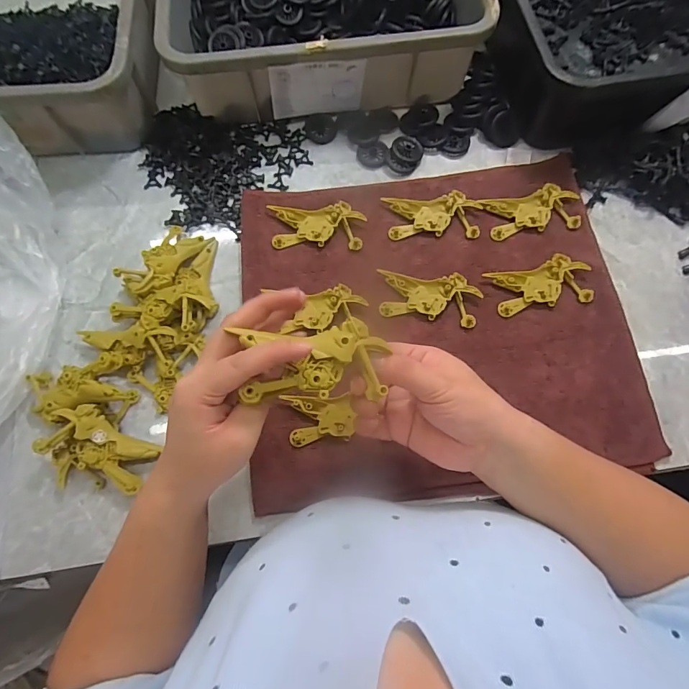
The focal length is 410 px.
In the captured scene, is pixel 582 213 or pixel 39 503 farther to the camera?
pixel 582 213

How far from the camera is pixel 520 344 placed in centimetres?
41.4

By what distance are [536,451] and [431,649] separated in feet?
0.465

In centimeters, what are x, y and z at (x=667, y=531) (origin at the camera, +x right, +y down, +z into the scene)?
(23.7, 13.8, 29.8)

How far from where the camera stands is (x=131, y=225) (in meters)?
0.470

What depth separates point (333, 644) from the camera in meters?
0.209

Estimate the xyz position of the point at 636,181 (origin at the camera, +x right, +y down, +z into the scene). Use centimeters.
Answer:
(33.0, -18.4, 45.9)

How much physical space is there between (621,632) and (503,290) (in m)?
0.299

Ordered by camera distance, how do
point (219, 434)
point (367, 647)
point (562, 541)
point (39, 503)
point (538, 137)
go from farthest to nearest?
point (538, 137) → point (39, 503) → point (562, 541) → point (219, 434) → point (367, 647)

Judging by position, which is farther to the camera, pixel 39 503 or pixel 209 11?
pixel 209 11

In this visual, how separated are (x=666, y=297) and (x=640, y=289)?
27 millimetres

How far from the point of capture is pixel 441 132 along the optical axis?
0.495 m

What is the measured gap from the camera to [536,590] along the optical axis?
0.771 feet

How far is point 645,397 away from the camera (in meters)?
0.395

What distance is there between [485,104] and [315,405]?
41.4 cm

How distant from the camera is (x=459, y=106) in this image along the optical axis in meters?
0.496

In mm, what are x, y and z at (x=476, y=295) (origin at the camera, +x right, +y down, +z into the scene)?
(136, -51, 419)

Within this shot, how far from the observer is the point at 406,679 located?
19.0 centimetres

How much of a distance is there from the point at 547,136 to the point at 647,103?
0.097m

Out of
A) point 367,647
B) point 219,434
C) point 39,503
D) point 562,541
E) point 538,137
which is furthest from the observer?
point 538,137

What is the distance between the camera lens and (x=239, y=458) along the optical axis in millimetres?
259

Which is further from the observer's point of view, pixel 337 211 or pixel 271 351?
pixel 337 211

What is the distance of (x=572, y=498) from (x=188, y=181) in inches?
19.62
